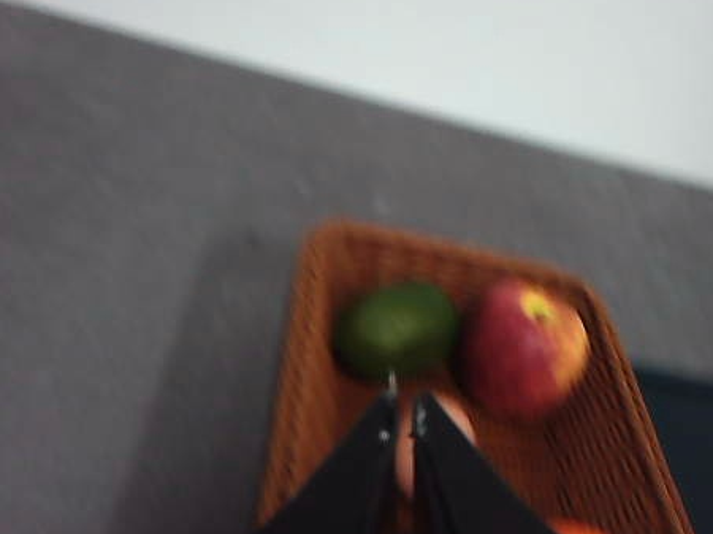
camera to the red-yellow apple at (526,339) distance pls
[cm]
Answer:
39.1 cm
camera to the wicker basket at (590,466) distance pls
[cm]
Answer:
39.3 cm
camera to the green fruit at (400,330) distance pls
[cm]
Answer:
39.2 cm
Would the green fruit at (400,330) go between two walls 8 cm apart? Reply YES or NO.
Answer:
YES
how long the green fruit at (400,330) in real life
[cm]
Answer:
7.1 cm
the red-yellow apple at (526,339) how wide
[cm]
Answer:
6.8 cm
